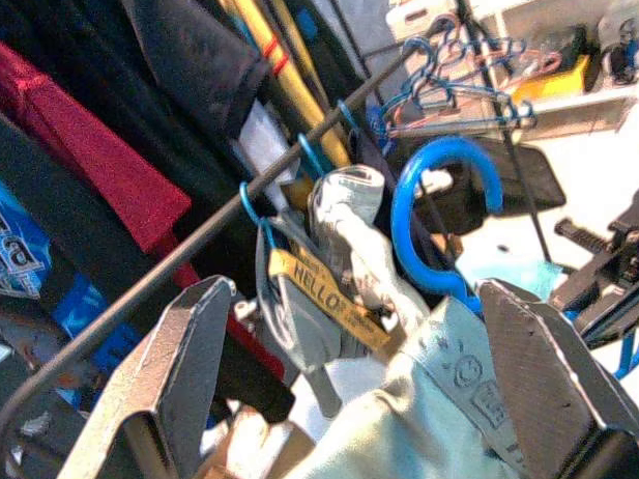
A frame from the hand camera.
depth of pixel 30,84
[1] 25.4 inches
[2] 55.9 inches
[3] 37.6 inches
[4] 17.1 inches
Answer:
4
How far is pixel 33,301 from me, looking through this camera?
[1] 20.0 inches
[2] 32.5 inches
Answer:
1
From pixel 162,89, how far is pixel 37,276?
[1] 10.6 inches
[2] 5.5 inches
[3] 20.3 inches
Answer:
1
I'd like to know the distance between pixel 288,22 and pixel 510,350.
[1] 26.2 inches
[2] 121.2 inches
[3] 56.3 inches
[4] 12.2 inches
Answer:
1
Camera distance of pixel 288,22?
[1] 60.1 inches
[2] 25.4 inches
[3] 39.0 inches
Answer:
2
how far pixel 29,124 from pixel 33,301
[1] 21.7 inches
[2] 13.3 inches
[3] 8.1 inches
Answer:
3
